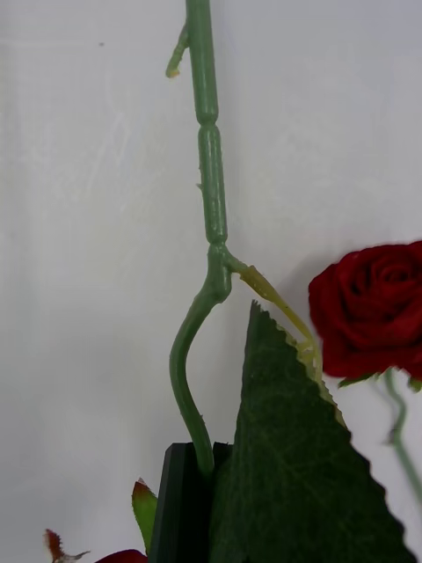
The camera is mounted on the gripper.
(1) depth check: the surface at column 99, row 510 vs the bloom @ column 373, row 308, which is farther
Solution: the surface at column 99, row 510
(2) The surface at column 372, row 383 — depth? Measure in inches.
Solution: 9.3 in
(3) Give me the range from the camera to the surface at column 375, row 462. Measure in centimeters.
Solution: 24.6 cm
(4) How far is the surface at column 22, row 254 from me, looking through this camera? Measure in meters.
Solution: 0.169 m
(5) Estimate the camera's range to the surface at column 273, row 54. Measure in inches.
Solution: 7.6 in
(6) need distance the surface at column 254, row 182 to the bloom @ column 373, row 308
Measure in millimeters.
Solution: 93 mm
